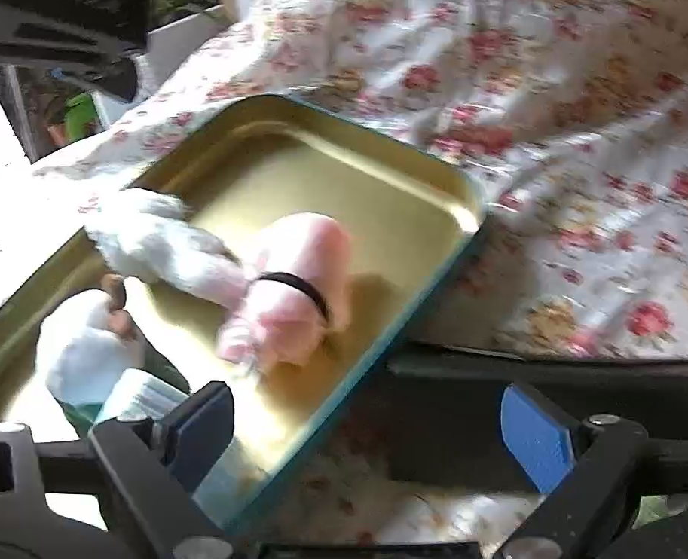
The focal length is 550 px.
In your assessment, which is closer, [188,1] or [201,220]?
[201,220]

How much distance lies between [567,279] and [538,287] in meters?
0.018

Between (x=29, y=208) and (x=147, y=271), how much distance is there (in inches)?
7.49

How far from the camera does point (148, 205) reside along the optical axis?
314 mm

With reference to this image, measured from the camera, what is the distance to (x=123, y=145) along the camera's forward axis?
41.8 centimetres

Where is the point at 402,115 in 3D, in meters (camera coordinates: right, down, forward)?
(0.043, -0.121, 0.402)

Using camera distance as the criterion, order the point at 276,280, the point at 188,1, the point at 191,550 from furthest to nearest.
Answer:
the point at 188,1, the point at 276,280, the point at 191,550

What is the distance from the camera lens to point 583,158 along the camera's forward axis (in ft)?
1.130

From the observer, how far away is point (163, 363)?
0.844 feet

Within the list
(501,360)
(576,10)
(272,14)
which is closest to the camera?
(501,360)

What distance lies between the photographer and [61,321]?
23.9 centimetres

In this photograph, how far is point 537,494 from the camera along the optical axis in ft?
0.802

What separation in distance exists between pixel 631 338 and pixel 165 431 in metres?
0.265

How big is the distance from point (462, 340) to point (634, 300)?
0.341 feet

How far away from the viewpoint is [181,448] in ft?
0.342

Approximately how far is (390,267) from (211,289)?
107mm

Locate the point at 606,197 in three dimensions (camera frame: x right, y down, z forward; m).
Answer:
(0.169, -0.052, 0.333)

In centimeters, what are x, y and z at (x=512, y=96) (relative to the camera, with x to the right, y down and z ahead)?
(11.6, -12.6, 36.3)

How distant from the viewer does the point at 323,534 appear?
0.245 meters

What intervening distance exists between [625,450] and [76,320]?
9.14 inches

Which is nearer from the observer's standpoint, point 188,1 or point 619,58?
point 619,58

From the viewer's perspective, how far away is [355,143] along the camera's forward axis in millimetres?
372

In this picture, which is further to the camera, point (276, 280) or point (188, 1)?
point (188, 1)
